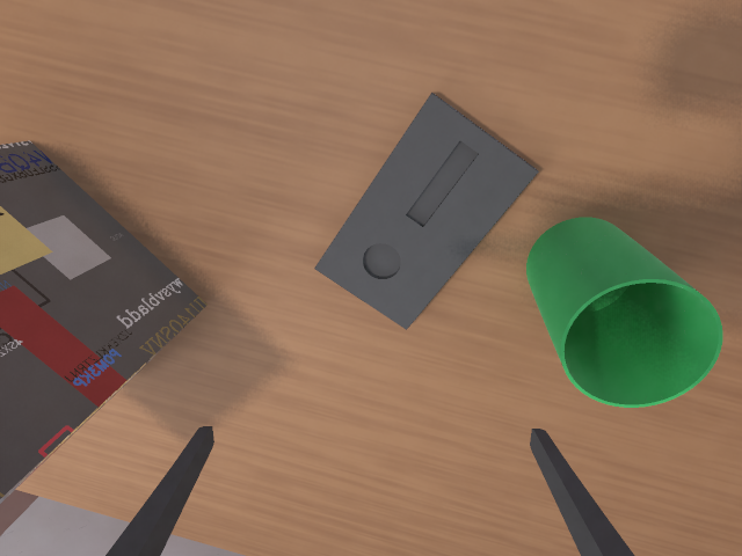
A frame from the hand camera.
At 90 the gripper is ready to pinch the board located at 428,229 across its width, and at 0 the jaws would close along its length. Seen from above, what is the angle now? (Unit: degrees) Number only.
57
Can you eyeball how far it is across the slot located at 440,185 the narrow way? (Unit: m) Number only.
0.013
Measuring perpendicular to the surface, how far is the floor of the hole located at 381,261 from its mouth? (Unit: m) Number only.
0.005
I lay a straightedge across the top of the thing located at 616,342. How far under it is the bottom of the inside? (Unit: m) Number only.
0.088
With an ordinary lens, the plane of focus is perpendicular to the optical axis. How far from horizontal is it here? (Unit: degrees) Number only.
24
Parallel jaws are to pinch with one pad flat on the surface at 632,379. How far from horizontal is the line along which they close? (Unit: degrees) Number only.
0
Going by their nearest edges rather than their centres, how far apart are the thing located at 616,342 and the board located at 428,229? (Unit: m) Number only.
0.030
